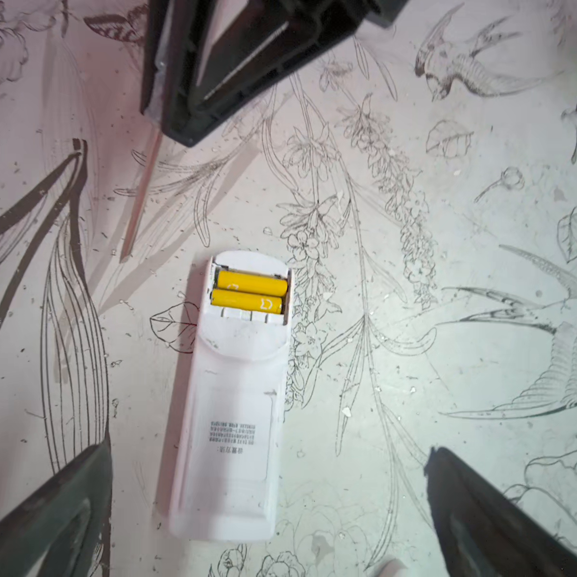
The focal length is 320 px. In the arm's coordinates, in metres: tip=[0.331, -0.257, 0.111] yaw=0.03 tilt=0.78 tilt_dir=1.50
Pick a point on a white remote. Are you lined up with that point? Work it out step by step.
White remote: at (229, 424)
Spot straight below the gripper: (248, 434)
Gap right in the picture ≈ -0.011 m
Gap up in the picture ≈ 0.004 m
Picture right, in the arm's axes = (cos(yaw), sin(yaw)) = (cos(0.03), sin(0.03)) = (1.000, 0.030)
Picture up, in the arm's axes = (-sin(yaw), cos(yaw)) = (-0.030, 1.000)
Move = gap right × picture right + gap up × picture up = -0.011 × (1.000, 0.030) + 0.004 × (-0.030, 1.000) = (-0.011, 0.004) m
Goal = tip + move = (0.331, -0.257) + (-0.011, 0.004) = (0.320, -0.253) m
Length of the move = √((-0.011)² + 0.004²) = 0.012 m
Lined up (within 0.02 m)? 0.012 < 0.02, so yes
